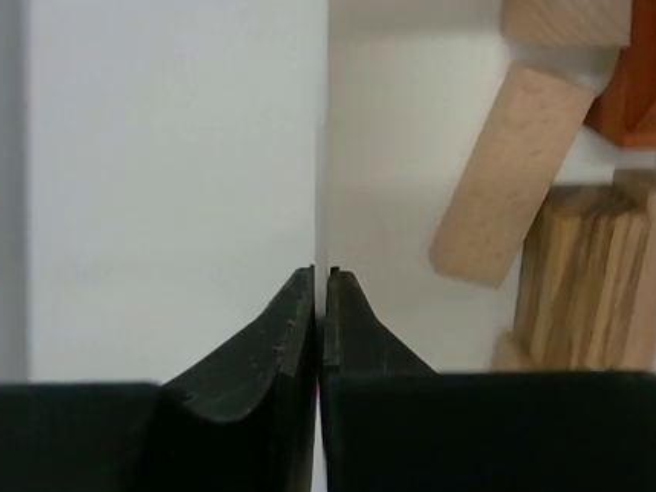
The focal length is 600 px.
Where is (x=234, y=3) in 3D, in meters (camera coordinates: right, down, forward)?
(-0.065, -0.170, 0.412)

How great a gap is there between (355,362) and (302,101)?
31.4 centimetres

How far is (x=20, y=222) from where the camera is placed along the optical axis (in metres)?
0.621

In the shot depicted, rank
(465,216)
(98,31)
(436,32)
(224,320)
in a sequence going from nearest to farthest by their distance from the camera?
(436,32)
(465,216)
(224,320)
(98,31)

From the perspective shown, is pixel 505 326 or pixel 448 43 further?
pixel 505 326

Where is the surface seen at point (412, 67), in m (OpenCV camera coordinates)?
(0.029, -0.062, 0.203)

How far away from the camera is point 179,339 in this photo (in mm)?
437

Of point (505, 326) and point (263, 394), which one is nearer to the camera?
point (263, 394)

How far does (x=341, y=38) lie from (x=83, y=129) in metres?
0.368

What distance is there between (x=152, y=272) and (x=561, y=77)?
33.5 cm

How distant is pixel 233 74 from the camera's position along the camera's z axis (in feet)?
1.352

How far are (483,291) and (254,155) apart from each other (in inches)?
8.51

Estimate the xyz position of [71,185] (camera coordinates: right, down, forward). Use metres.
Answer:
(-0.215, -0.051, 0.507)

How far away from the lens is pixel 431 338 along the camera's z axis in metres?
0.236

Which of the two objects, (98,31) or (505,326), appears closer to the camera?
(505,326)

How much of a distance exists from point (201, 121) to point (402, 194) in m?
0.253

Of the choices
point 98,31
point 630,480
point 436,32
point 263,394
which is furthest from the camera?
point 98,31

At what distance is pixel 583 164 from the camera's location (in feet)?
0.743

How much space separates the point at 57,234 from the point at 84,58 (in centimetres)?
15.0

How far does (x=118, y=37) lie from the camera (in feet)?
1.565

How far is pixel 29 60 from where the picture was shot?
0.542m

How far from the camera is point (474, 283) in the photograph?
0.231 m

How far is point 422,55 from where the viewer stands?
0.663ft
